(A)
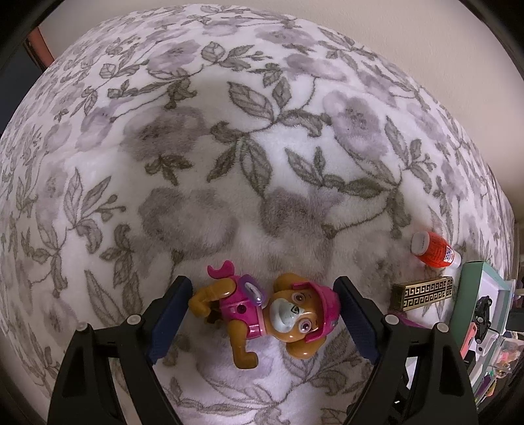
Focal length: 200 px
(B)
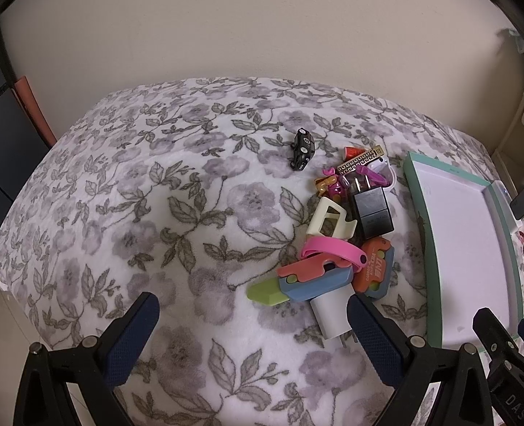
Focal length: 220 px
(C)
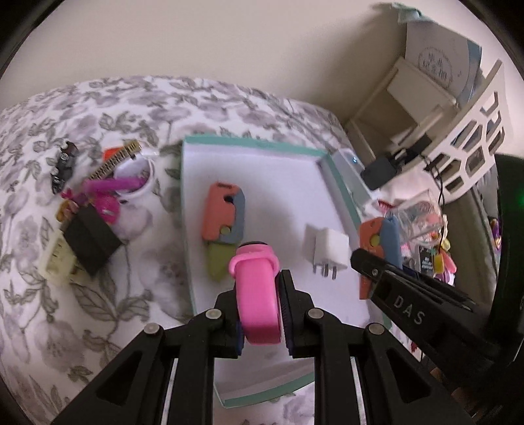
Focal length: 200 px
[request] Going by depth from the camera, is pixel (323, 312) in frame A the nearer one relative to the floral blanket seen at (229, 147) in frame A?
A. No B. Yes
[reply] B.
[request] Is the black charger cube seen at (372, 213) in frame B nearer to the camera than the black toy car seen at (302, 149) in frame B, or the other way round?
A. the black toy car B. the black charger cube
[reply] B.
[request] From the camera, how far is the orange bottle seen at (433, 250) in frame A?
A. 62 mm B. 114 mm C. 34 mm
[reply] B.
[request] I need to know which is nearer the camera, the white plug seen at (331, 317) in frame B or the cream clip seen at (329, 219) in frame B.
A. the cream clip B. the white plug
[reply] B.
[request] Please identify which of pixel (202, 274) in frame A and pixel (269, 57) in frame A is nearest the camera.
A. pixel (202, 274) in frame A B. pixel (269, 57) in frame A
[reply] A.
